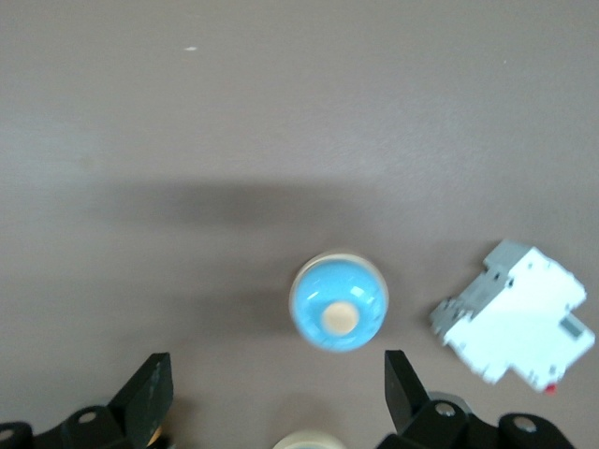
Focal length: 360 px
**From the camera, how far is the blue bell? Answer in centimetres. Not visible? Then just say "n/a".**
21.4 centimetres

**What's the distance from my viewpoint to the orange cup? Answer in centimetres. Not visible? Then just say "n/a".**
n/a

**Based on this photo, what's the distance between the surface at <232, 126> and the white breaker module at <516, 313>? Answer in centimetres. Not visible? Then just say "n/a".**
21.2 centimetres

